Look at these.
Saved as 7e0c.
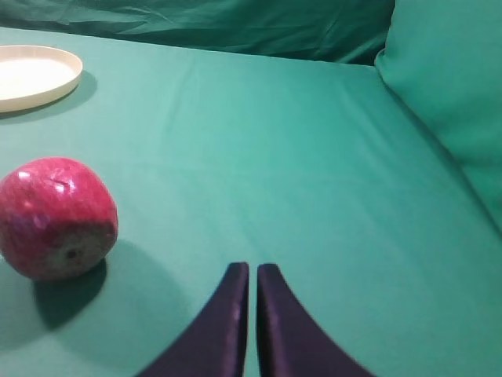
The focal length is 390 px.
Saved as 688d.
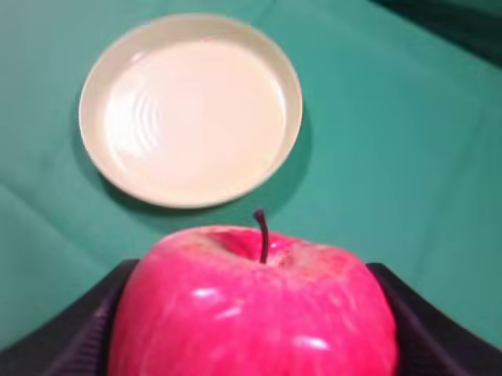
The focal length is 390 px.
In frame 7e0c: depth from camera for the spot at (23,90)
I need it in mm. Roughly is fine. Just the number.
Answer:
488
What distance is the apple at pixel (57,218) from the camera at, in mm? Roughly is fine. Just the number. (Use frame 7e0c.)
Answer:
233
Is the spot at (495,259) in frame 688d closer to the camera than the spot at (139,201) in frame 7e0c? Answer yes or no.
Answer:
yes
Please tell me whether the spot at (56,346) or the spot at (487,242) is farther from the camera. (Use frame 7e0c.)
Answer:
spot at (487,242)
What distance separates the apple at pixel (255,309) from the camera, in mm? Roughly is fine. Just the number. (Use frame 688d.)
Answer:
73
